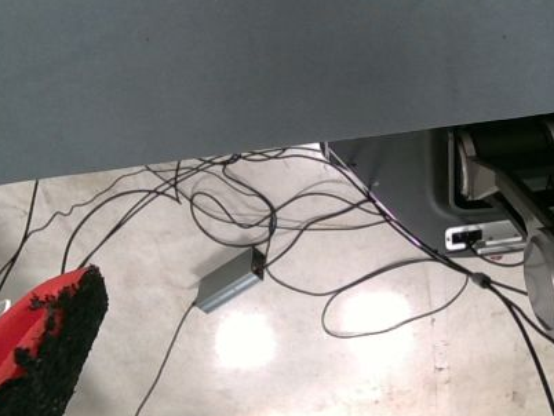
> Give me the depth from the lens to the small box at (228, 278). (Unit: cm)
144.0 centimetres
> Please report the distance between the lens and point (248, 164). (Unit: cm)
128.9 centimetres
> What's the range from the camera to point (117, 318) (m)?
1.628 metres
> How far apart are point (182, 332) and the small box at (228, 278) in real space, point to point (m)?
0.325 metres
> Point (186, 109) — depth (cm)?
25.2 centimetres
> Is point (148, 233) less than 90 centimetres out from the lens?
no
